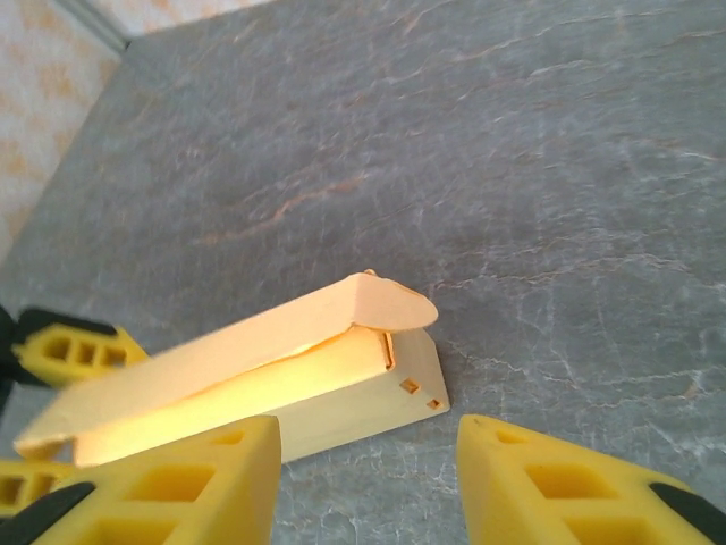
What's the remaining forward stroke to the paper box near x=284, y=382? around 60 millimeters
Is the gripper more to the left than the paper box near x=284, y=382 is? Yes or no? no
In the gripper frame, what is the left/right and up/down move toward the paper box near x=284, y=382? 31 millimeters to the left, 36 millimeters down
